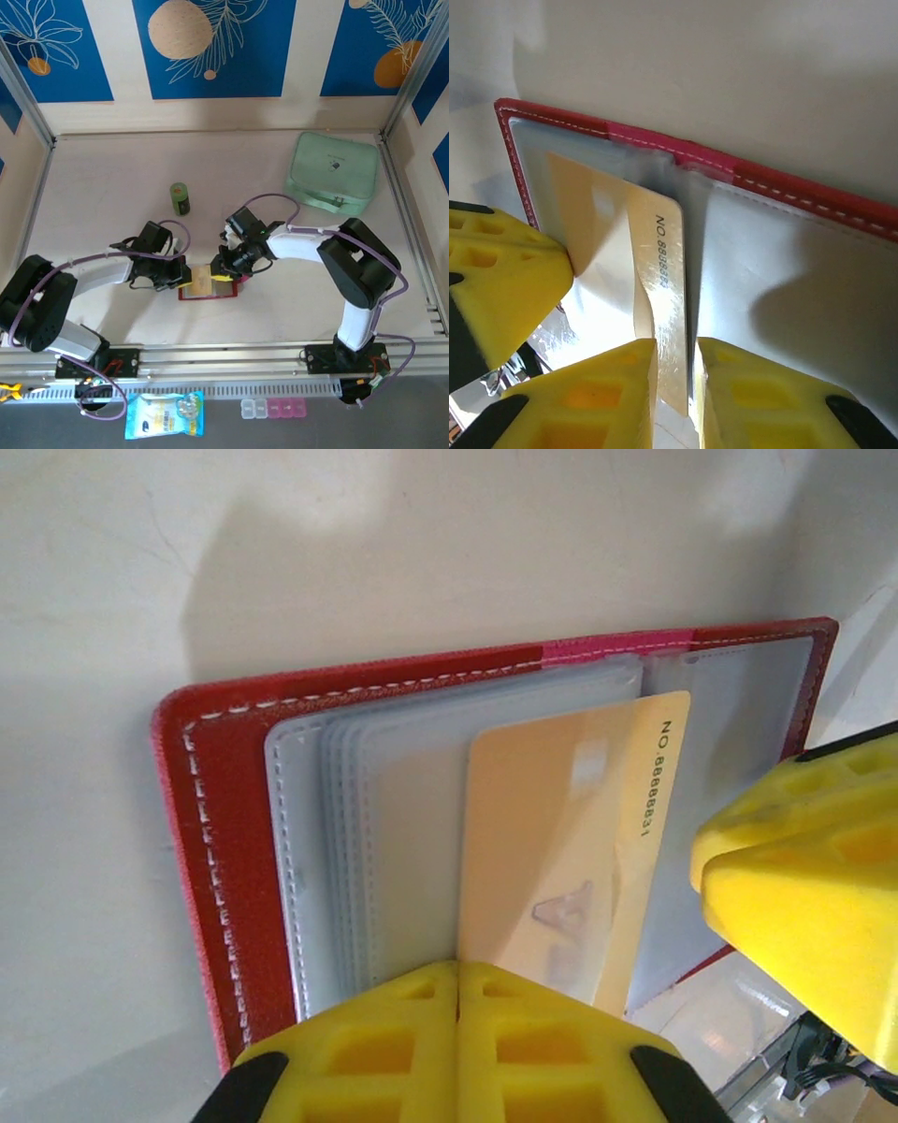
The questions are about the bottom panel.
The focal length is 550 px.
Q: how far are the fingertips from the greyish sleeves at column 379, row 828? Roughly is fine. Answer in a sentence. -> The Euclidean distance from the gripper fingertips to the greyish sleeves at column 379, row 828 is 0.04 meters.
